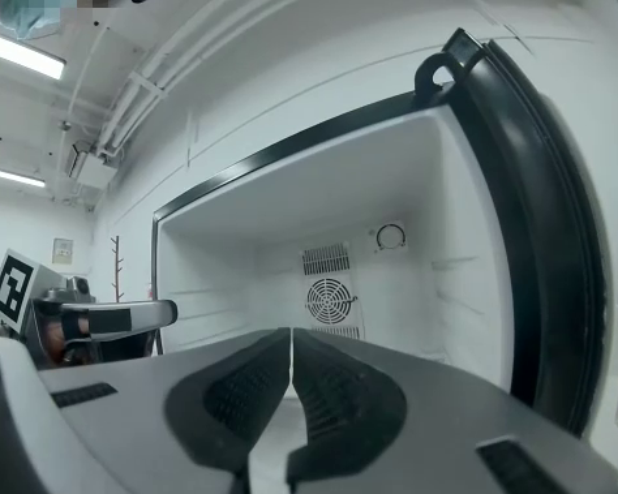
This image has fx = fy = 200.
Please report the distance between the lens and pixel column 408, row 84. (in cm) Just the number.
73
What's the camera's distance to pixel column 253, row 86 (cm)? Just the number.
117
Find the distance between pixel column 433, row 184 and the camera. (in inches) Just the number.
7
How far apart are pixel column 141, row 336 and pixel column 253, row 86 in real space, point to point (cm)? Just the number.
167
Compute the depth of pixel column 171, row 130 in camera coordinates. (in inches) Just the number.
64
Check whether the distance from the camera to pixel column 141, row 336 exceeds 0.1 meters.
Yes
